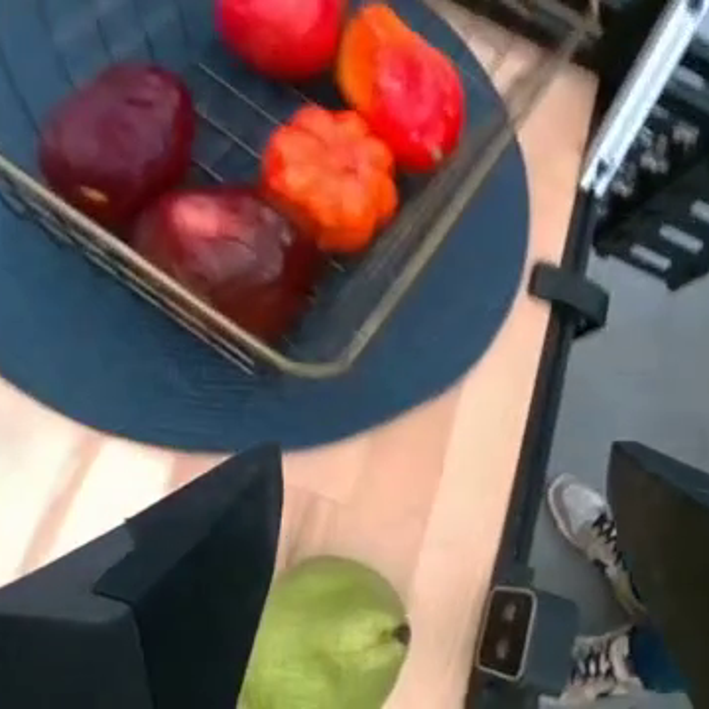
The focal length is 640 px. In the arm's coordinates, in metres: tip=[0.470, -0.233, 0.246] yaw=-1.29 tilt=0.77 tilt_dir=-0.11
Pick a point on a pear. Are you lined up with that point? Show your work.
Pear: at (322, 635)
Where the gripper would land if lowered straight down: (245, 551)
Error right in the picture ≈ 0.021 m
Error up in the picture ≈ -0.035 m
Picture right, in the arm's axes = (cos(yaw), sin(yaw)) = (cos(-1.29), sin(-1.29)) = (0.277, -0.961)
Picture up, in the arm's axes = (-sin(yaw), cos(yaw)) = (0.961, 0.277)
Move = error right × picture right + error up × picture up = 0.021 × (0.277, -0.961) + (-0.035) × (0.961, 0.277) = (-0.028, -0.030) m
New position = tip + move = (0.470, -0.233) + (-0.028, -0.030) = (0.442, -0.263) m
Distance to move = √((-0.028)² + (-0.030)²) = 0.041 m
Lined up (within 0.02 m)? 0.041 ≥ 0.02, so no
